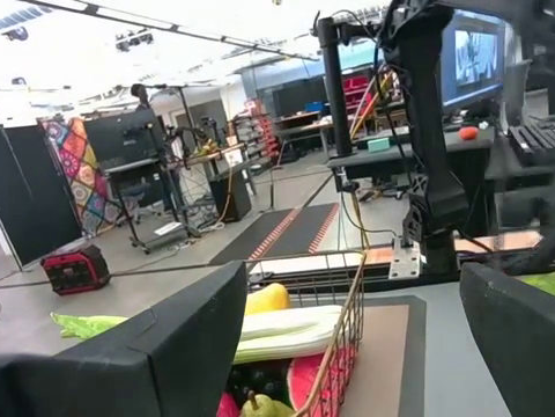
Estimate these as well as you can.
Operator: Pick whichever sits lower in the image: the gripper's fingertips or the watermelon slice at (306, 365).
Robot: The watermelon slice at (306, 365) is lower in the image.
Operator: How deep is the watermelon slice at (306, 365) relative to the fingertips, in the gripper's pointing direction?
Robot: It's 0.242m.
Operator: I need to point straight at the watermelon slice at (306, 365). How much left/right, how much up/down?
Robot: Slide 0.027m left and 0.253m down.
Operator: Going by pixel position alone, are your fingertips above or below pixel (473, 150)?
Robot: In the image, the fingertips are below pixel (473, 150).
